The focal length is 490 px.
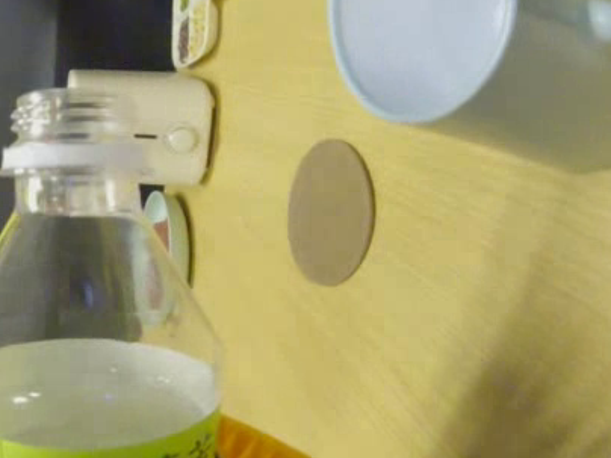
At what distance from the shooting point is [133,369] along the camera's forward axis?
0.265 feet

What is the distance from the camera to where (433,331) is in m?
0.269

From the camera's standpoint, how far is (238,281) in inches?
19.54

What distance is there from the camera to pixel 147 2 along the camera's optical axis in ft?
2.300

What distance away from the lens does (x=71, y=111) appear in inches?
3.22

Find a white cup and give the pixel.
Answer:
(463, 15)

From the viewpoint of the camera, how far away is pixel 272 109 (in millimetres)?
452

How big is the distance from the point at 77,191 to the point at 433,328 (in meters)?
0.232

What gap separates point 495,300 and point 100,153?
21.0 centimetres

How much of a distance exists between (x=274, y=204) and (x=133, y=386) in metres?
0.371

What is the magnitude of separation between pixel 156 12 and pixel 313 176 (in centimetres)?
53.8

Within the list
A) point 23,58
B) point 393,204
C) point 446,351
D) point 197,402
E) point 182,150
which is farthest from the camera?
point 23,58

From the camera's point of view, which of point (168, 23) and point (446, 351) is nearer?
point (446, 351)

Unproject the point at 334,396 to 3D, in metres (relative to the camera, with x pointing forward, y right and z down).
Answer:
(0.335, 0.031, 0.134)

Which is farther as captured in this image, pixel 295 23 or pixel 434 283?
pixel 295 23

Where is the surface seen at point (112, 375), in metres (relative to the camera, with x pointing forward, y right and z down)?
(0.078, -0.032, 0.030)

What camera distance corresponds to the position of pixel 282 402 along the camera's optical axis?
39.2 cm

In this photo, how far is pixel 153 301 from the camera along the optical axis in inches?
3.49

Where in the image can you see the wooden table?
[539, 340]

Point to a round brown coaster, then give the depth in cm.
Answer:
[330,213], 36.7 cm
